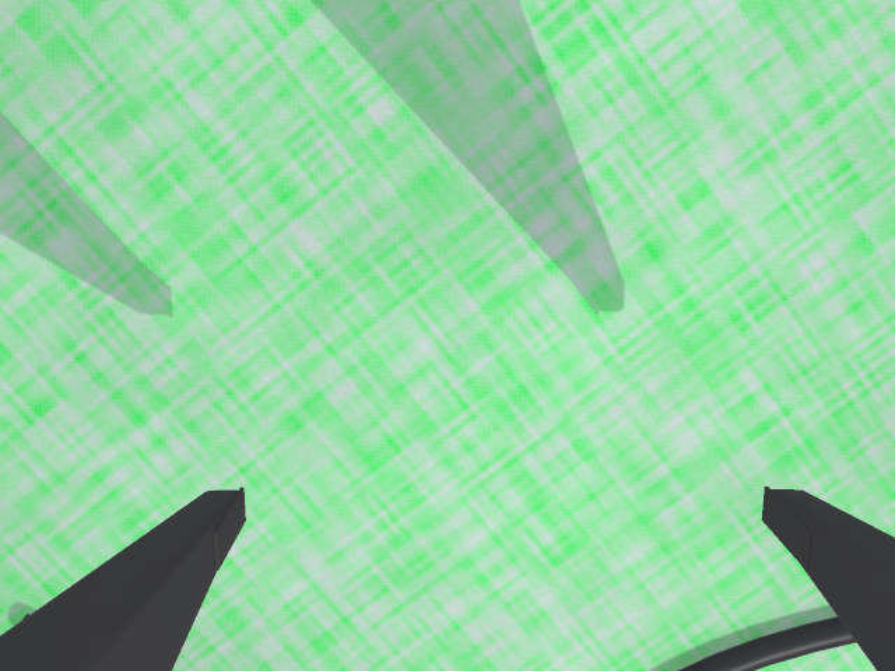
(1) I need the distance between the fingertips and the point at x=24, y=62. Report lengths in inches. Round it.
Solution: approx. 5 inches
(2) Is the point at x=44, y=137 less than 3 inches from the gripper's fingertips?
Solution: nope
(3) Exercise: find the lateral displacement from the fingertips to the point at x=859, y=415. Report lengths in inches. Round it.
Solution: 3 inches to the right
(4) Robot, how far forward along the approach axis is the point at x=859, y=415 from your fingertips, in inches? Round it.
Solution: approx. 2 inches
